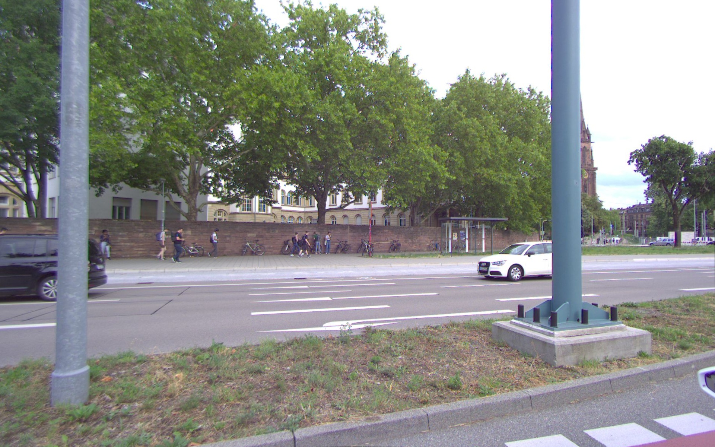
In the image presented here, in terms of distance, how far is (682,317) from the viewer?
5.87 metres

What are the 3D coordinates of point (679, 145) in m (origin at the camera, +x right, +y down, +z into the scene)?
(30.16, -7.34, 34.68)

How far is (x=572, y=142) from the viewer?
4436mm

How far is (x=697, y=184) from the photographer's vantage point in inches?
1421

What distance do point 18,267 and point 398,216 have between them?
52.6 meters

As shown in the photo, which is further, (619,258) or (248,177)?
(248,177)

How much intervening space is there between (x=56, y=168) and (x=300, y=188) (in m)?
31.7

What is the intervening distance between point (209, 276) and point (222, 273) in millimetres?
1085

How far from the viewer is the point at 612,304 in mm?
6708

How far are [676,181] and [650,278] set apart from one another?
32.6 meters

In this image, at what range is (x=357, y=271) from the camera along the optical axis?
1636cm

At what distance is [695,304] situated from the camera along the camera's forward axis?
706 centimetres

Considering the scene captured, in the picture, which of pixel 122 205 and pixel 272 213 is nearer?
pixel 122 205

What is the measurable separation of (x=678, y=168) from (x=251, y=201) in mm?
49920

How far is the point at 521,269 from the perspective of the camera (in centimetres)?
1341

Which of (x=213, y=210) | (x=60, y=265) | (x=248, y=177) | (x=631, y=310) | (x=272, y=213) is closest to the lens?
(x=60, y=265)

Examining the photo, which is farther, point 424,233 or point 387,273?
point 424,233

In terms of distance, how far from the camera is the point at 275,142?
21.1m

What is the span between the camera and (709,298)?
303 inches

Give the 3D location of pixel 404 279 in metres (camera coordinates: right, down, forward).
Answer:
(1.60, 1.85, 13.22)

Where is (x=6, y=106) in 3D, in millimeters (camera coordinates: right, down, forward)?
(-15257, -4938, 15798)

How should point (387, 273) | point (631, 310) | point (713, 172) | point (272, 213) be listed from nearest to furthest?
point (631, 310)
point (387, 273)
point (713, 172)
point (272, 213)

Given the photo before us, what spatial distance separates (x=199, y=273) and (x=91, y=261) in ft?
20.0
